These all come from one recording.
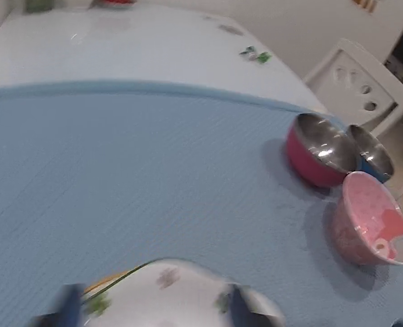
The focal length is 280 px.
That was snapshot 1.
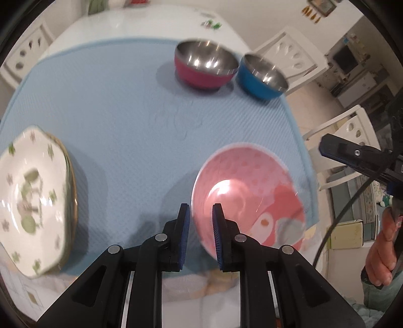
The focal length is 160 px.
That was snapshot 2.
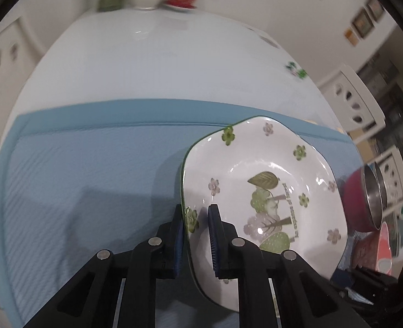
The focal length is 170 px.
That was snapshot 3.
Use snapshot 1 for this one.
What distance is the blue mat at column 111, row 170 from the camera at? 28.8 centimetres
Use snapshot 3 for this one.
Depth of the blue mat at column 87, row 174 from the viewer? 11.8 centimetres
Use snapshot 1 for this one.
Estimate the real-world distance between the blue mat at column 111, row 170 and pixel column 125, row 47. 35.9 centimetres
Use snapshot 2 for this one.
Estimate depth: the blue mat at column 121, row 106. 20.7 centimetres
